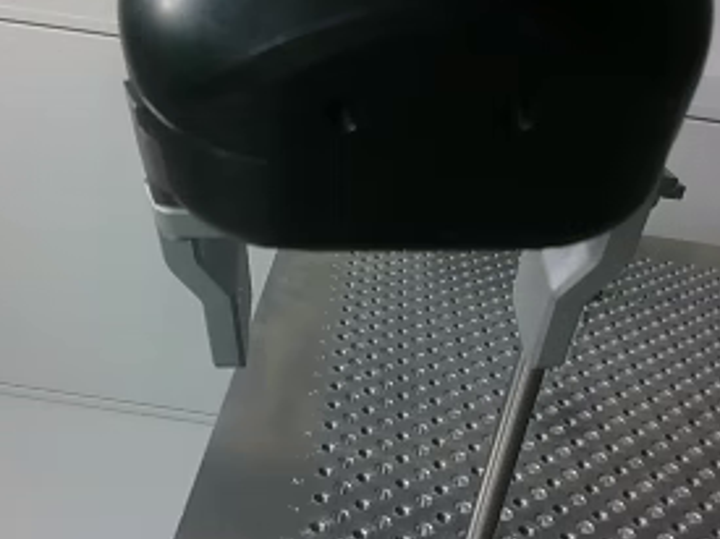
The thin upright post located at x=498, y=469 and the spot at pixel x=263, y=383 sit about 18.1 centimetres from each other.
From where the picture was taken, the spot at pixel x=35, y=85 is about 121.8 centimetres away.
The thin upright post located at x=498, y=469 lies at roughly 32.5 centimetres from the camera.
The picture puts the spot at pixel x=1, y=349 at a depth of 143.9 centimetres.
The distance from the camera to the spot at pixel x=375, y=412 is 45.5 centimetres.
